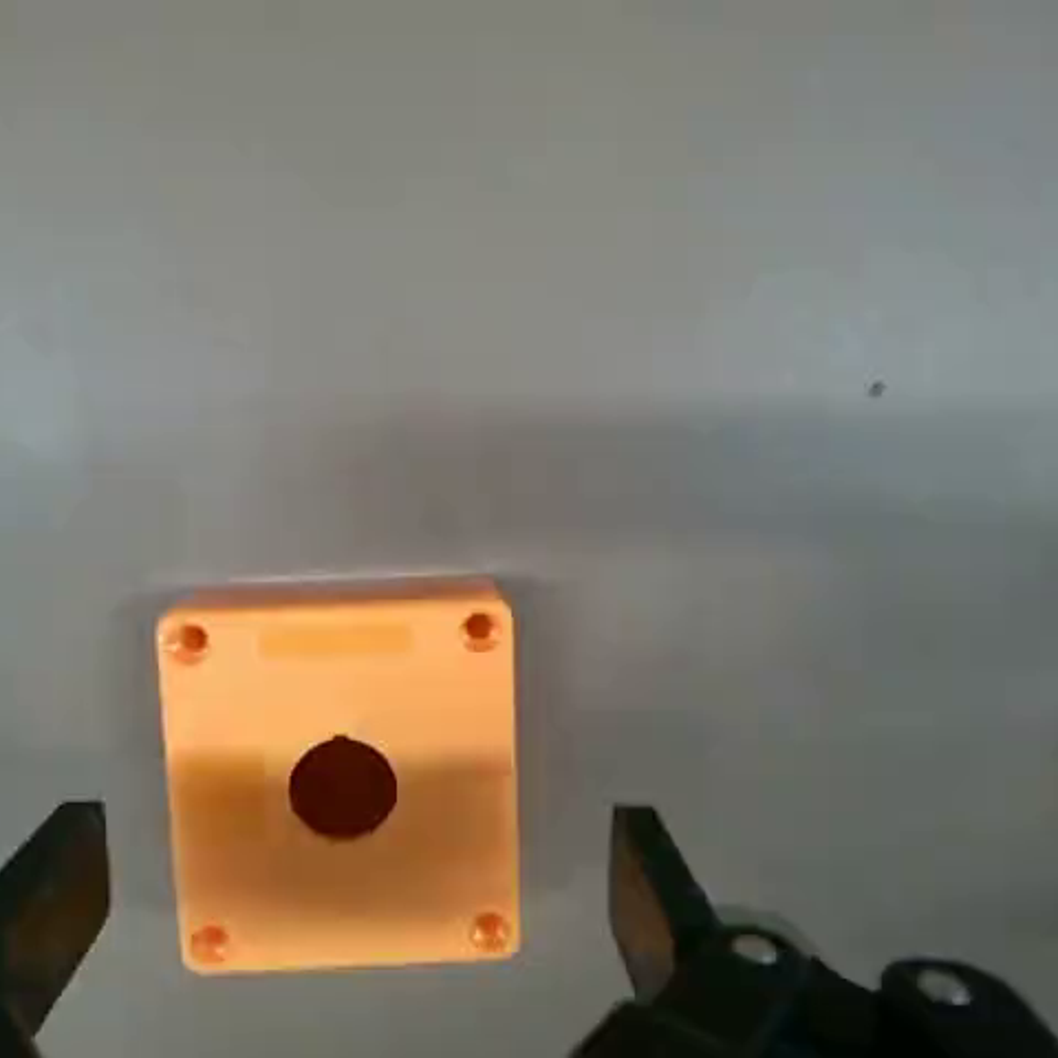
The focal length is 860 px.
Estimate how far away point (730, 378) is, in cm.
19.3
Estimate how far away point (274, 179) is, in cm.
18.6
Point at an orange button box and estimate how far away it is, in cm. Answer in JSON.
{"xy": [336, 774], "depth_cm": 17.5}
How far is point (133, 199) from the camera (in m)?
0.18
